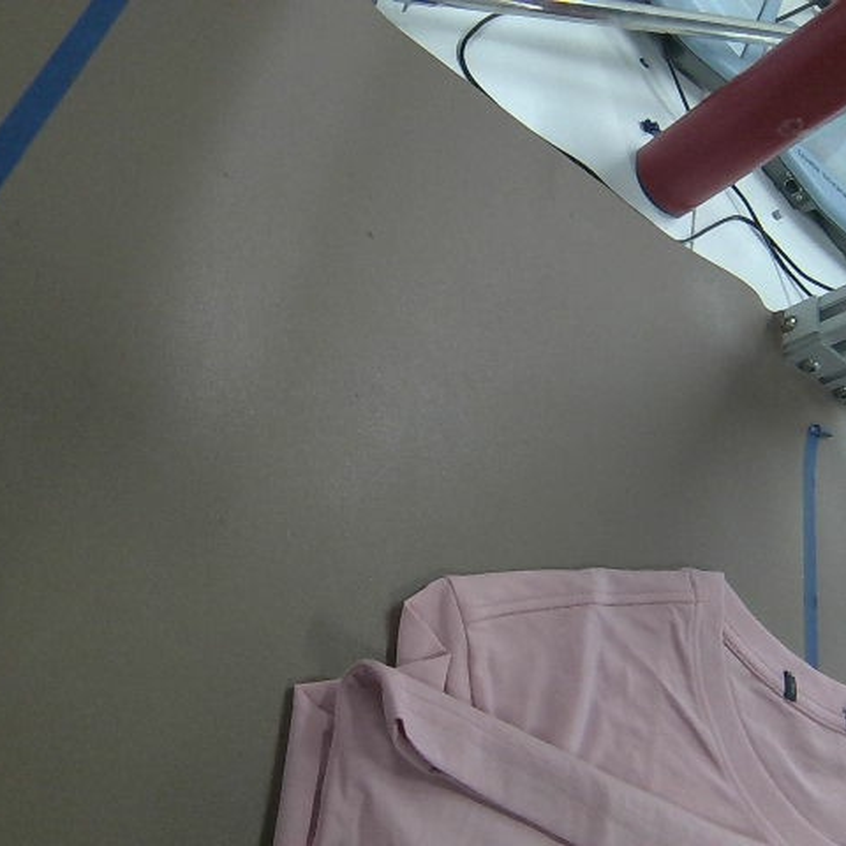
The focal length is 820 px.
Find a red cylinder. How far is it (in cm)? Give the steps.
Location: (771, 97)
Opposite edges: (771, 50), (822, 124)
Span in the image = √((822 − 771)² + (124 − 50)²) = 90 px
True span ≈ 6.0 cm
Distance = focal length × true span / span in the image = 820 × 6.0 / 90 = 54.7 cm
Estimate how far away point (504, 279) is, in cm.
36.1
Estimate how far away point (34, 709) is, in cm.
21.0
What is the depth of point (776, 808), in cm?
34.3
